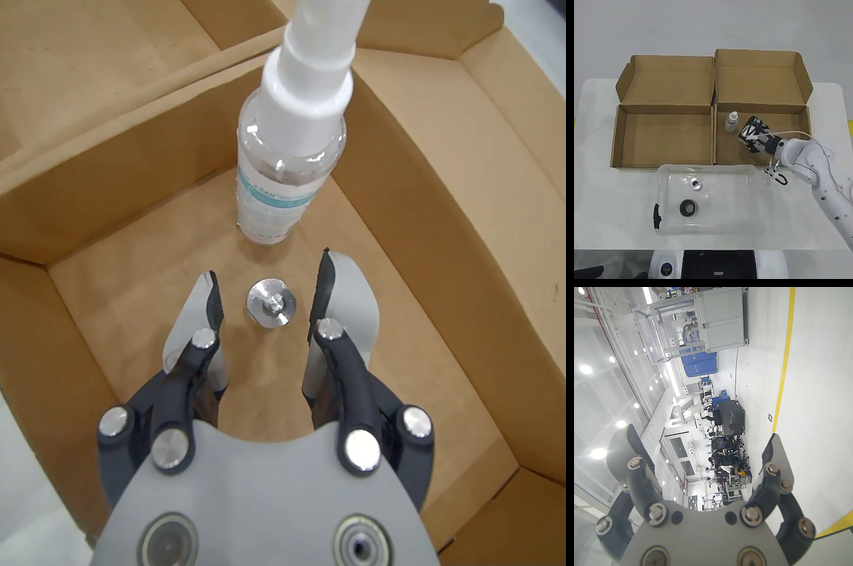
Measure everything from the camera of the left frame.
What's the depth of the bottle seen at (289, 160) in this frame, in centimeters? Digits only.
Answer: 8.6
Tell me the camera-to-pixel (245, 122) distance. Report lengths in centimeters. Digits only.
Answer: 8.5
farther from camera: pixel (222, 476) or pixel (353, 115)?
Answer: pixel (353, 115)
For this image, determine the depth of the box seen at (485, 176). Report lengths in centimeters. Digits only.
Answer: 15.5
